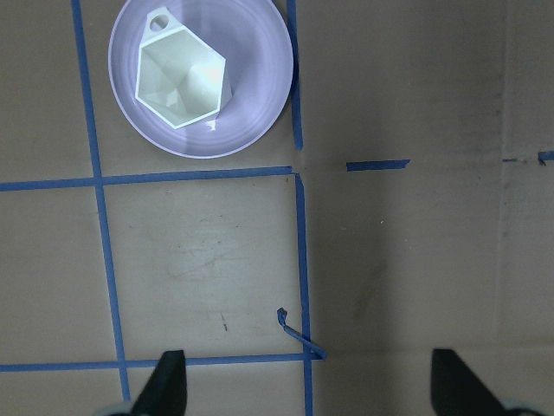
**Q: distance between the cup near (180, 81) and point (243, 142), in millimetres? Reply in plain English.**
About 98 mm, straight-line.

**Determine the distance from point (64, 308) to point (71, 291). Use millimetres. Reply in plain English.**
It's about 26 mm.

**how far point (421, 330) from point (353, 79)
Use millimetres. Reply in plain English.**
The distance is about 320 mm.

**how far away is point (243, 142) from the camera in this shot
Use millimetres. Reply in plain English.**
Looks like 453 mm.

**how far away is point (376, 68) from point (218, 327)
Use millimetres. Reply in plain English.**
My estimate is 366 mm.

**How far away from the viewer does point (64, 308) sit, in millimetres? Reply in plain English.**
507 mm from the camera.

